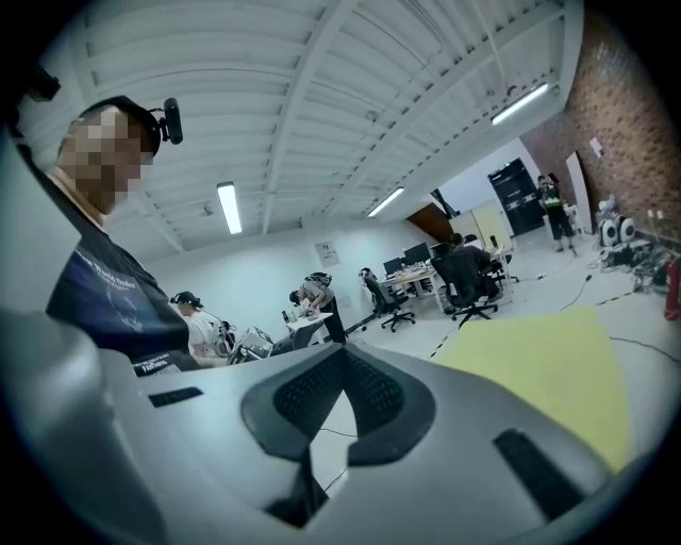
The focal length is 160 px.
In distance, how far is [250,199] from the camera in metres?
2.312

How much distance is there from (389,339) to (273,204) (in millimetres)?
3138

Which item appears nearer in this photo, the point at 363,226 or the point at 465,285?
the point at 465,285

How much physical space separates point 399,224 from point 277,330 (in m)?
4.888

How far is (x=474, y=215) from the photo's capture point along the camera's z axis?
14.149 ft

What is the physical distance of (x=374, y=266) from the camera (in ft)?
14.015

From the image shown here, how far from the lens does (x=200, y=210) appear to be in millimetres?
1927

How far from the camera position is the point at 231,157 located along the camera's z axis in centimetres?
142.6

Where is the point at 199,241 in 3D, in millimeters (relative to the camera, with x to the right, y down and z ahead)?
(-2803, -560, 2532)

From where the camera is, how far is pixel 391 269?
164.50 inches

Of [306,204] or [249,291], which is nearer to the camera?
[249,291]

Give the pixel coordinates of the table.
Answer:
[547, 367]

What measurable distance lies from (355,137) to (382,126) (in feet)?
1.345

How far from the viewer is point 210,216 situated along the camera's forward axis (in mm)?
2179

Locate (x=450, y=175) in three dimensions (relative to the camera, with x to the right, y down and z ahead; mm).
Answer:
(2563, -2237, 3064)

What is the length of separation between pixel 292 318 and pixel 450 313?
275.9cm

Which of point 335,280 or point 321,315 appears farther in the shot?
point 335,280

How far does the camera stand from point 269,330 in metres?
2.814
